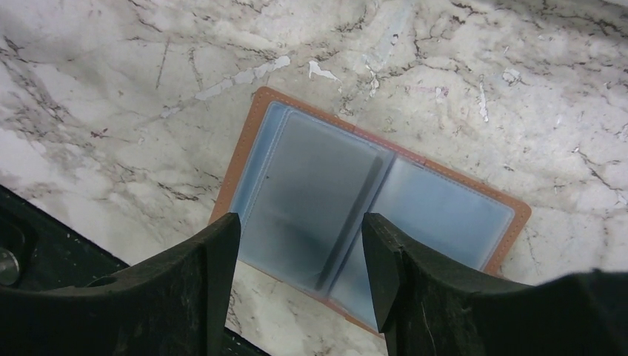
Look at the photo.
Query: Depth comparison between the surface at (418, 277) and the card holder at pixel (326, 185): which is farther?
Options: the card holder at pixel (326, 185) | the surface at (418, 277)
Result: the card holder at pixel (326, 185)
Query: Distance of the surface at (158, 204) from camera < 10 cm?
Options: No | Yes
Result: No
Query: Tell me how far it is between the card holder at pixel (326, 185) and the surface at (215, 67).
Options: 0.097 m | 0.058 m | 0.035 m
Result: 0.097 m
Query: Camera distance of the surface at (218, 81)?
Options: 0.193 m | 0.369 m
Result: 0.193 m
